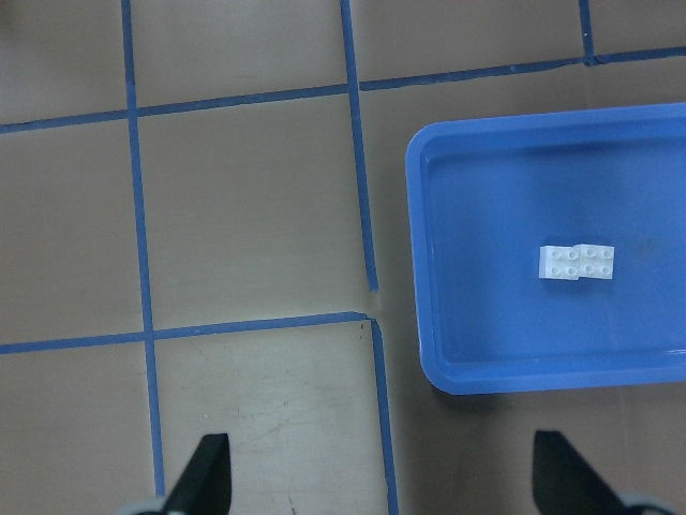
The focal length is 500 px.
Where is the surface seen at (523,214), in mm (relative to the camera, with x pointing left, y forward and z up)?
(-181, 510, 44)

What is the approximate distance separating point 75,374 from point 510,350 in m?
0.458

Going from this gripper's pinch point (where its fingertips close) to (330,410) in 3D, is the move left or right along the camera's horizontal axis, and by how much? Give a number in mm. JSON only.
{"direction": "left", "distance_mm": 29}

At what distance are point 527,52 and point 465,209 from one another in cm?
17.8

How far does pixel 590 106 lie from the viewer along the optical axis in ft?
1.679

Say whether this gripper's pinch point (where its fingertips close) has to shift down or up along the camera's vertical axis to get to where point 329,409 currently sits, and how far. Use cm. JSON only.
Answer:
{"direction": "down", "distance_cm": 9.9}

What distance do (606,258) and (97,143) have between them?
54.2 cm

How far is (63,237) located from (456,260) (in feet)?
1.379

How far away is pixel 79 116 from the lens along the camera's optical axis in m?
0.540

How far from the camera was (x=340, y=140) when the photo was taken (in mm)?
524

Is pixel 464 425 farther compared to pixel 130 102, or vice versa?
pixel 130 102

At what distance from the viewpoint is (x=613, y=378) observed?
47.2 cm

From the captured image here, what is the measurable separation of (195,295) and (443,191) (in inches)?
11.12

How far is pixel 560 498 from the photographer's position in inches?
5.01

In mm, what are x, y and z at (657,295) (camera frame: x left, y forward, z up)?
(-313, 500, -39)

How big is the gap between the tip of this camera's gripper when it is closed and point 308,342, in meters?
0.361

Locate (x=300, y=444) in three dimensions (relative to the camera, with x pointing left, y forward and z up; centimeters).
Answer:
(4.9, 51.2, -19.4)

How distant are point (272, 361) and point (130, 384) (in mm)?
155

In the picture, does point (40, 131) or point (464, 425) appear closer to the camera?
point (464, 425)

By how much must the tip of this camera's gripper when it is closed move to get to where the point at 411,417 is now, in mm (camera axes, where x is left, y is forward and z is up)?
(-53, 347, -106)

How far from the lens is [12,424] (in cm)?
53.0

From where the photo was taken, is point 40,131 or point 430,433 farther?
point 40,131

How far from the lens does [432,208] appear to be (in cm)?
51.5

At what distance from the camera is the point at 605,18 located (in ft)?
1.687

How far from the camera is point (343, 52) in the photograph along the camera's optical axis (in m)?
0.528
